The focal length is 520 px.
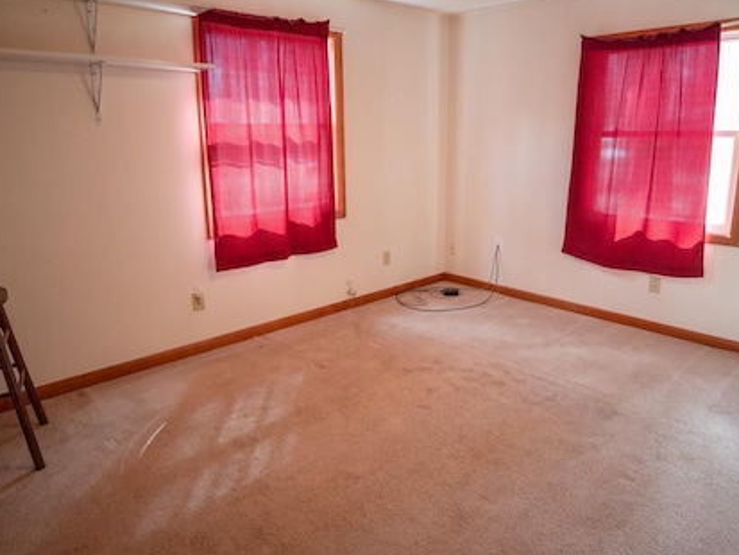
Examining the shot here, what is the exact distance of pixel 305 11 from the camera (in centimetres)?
355

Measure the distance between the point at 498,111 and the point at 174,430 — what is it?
3.44 m

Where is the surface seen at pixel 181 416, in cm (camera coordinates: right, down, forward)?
(-96, 71, 277)

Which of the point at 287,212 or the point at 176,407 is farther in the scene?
the point at 287,212

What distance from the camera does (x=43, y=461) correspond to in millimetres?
2393

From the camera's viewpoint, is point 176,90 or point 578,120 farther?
point 578,120

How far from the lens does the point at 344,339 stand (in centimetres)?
373

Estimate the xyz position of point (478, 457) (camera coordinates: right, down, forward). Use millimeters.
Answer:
(491, 798, 2359)

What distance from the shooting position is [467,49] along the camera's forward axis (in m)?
4.45

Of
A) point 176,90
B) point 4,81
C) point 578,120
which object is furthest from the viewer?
point 578,120

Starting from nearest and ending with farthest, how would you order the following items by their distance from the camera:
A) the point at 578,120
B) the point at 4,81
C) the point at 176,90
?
the point at 4,81 → the point at 176,90 → the point at 578,120

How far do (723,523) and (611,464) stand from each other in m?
0.45

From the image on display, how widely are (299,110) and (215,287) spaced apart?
133cm

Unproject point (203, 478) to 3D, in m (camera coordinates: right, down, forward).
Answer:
(-0.70, 0.84, 2.27)

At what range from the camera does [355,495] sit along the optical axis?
2142 millimetres

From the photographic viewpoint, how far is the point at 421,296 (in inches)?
183

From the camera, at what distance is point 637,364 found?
3.24 meters

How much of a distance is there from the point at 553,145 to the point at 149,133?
292cm

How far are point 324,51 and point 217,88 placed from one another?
2.81ft

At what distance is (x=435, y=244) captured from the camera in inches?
197

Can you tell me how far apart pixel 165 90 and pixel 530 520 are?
292 cm

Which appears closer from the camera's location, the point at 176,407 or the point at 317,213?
the point at 176,407

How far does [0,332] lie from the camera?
2.44m
